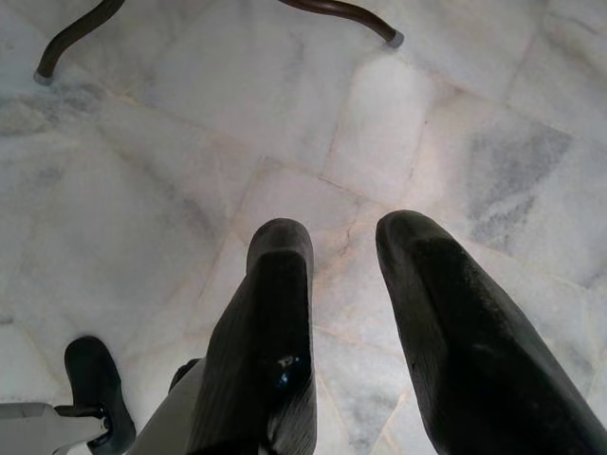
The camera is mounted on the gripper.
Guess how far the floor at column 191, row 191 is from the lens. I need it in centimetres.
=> About 66.8 cm
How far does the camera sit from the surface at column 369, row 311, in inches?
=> About 26.0 in
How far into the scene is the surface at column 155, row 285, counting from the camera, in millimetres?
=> About 649 mm
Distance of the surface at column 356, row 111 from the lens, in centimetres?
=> About 69.1 cm
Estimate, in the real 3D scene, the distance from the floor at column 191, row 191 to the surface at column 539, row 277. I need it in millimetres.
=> About 635 mm
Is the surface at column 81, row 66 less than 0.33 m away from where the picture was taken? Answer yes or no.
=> No
